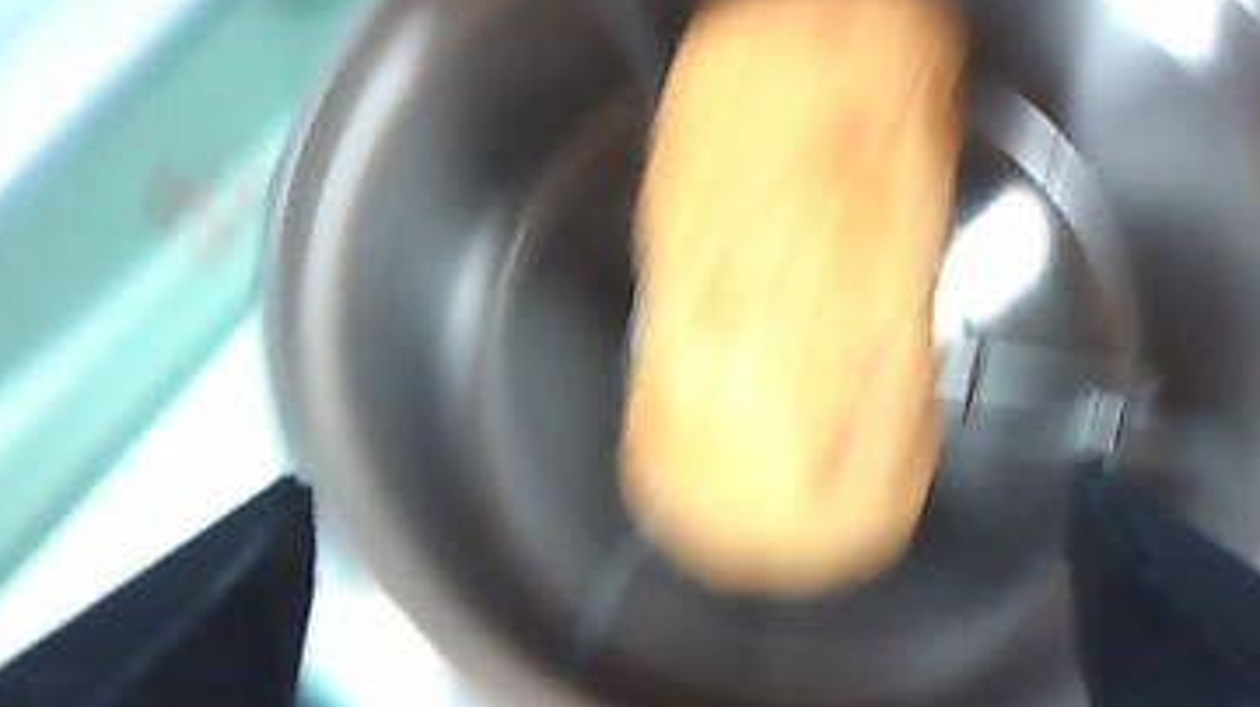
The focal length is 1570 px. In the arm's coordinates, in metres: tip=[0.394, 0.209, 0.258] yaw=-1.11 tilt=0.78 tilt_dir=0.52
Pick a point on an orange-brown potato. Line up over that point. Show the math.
Orange-brown potato: at (775, 467)
Where the gripper would land: (726, 662)
Error right in the image ≈ 0.007 m
Error up in the image ≈ 0.025 m
Image right, in the arm's axes = (cos(yaw), sin(yaw)) = (cos(-1.11), sin(-1.11)) = (0.445, -0.896)
Image up, in the arm's axes = (-sin(yaw), cos(yaw)) = (0.896, 0.445)
Move = error right · image right + error up · image up = 0.007 · (0.445, -0.896) + 0.025 · (0.896, 0.445) = (0.026, 0.005) m
Target = tip + move = (0.394, 0.209) + (0.026, 0.005) = (0.420, 0.214) m
Distance to move = √(0.026² + 0.005²) = 0.026 m
Lined up before the move (within 0.02 m)? 0.026 ≥ 0.02, so no
